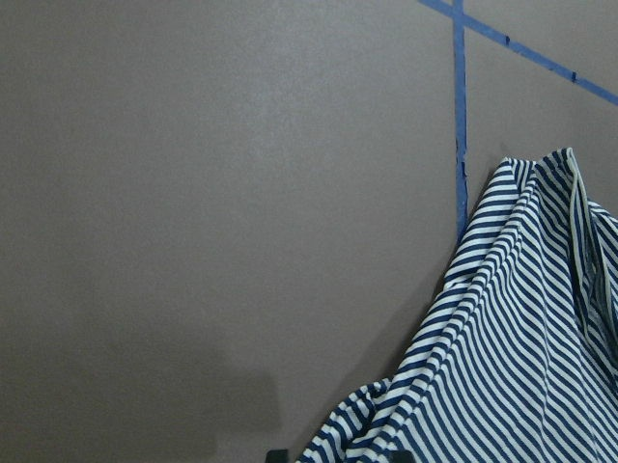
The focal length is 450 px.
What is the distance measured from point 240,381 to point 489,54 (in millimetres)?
269

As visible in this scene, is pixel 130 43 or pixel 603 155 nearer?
pixel 130 43

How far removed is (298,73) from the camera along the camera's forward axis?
0.754ft

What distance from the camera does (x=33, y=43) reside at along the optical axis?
173 mm

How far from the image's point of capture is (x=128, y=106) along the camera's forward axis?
18.6 cm

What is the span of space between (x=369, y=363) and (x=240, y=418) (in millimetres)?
67

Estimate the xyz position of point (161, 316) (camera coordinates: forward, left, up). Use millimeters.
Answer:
(177, 58, -33)

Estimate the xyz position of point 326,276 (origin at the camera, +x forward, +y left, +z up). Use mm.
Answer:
(215, -8, -20)

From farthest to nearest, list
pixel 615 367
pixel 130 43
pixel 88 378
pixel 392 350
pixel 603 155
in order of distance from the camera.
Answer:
pixel 603 155
pixel 615 367
pixel 392 350
pixel 130 43
pixel 88 378

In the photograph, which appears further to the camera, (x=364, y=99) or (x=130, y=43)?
(x=364, y=99)

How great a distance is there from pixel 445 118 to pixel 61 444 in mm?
253

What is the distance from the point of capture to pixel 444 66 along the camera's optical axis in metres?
0.285

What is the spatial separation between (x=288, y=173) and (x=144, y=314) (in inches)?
3.59

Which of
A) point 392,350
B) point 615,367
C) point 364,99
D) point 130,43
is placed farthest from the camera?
point 615,367

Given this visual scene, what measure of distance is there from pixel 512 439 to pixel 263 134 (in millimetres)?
203

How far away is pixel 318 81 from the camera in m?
0.235

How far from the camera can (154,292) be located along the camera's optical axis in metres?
0.177

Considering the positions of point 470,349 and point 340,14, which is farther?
point 340,14

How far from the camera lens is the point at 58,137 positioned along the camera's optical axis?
17.1cm

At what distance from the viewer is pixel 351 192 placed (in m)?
0.232

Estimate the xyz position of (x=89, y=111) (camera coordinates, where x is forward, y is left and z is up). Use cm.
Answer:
(17.8, 8.7, 4.9)

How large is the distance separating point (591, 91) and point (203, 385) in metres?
0.377

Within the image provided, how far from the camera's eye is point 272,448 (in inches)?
7.36
